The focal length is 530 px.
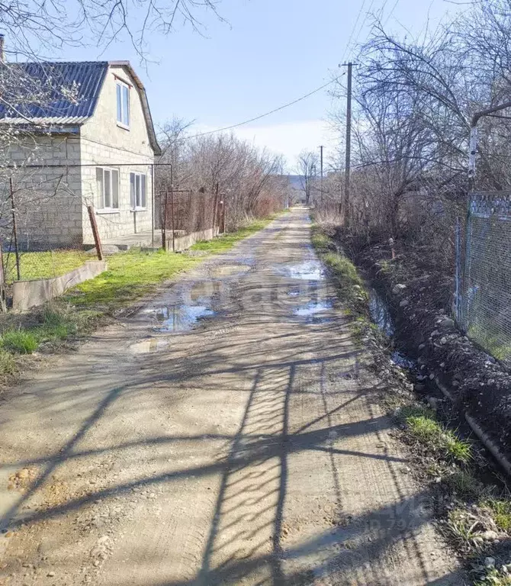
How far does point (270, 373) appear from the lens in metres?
5.79

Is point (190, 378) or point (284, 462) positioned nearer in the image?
point (284, 462)

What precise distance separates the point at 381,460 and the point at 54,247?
43.3 feet

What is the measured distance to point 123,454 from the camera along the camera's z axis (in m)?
3.98

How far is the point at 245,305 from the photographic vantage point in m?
9.26

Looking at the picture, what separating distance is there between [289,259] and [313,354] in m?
9.92

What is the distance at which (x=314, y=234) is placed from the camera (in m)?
26.4

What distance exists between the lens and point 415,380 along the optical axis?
263 inches

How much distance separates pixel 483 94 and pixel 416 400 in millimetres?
6049

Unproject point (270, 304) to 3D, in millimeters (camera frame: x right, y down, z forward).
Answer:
(265, 197, 9461)

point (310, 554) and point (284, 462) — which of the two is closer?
point (310, 554)

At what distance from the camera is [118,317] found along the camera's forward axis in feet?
26.9

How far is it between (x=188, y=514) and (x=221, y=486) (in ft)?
1.23

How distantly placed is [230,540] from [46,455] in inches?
67.1

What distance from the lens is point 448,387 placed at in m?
6.10

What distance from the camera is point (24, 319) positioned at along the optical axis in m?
7.43

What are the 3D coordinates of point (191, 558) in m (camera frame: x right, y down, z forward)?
(-0.35, 1.43, 2.86)

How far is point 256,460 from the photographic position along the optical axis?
3922mm

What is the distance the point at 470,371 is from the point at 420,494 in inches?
107

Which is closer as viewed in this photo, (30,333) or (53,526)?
(53,526)

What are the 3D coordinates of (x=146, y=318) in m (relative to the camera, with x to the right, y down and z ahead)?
(-1.70, 0.40, 8.23)

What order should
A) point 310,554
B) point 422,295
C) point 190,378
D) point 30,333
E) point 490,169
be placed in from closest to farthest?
point 310,554, point 190,378, point 30,333, point 490,169, point 422,295

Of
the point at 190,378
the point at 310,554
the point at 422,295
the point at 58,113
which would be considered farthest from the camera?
the point at 58,113
